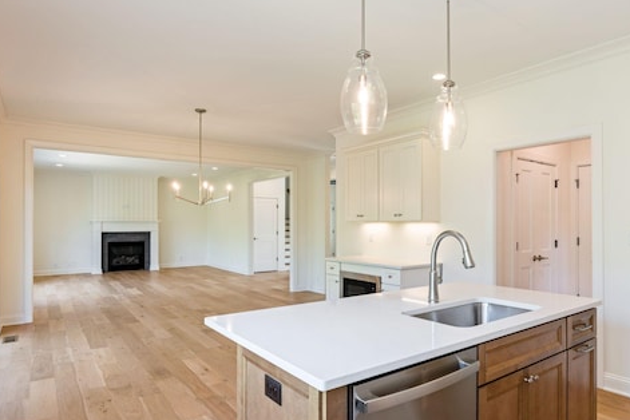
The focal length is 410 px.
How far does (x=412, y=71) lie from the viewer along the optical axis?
3.68 metres

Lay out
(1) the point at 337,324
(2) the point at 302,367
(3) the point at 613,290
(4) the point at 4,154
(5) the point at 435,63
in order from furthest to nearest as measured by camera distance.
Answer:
(4) the point at 4,154, (5) the point at 435,63, (3) the point at 613,290, (1) the point at 337,324, (2) the point at 302,367

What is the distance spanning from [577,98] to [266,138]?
454 cm

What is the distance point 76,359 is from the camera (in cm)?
413

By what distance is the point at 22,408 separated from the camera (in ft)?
10.0

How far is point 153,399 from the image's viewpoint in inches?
123

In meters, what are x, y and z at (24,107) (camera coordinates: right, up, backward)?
(-3.35, 1.18, -5.20)

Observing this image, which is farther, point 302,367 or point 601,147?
point 601,147

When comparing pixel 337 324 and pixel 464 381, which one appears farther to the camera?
pixel 337 324

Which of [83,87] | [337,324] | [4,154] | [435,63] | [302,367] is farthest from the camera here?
[4,154]

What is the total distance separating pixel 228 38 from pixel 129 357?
10.2 feet

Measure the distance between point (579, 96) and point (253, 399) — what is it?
337 centimetres

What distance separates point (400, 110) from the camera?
15.9 feet

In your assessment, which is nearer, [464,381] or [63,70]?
[464,381]

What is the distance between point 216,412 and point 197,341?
183 cm

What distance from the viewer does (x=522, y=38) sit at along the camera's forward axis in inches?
116

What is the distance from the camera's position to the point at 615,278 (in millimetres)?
2928

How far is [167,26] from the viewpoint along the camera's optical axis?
3030mm

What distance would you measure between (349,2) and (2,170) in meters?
5.12

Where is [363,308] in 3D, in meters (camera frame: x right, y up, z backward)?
(0.25, -0.50, -2.03)

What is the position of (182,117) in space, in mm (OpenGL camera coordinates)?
(-1661, 1175, -5463)

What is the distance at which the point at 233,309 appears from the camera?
6.21 m

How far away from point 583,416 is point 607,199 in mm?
1786
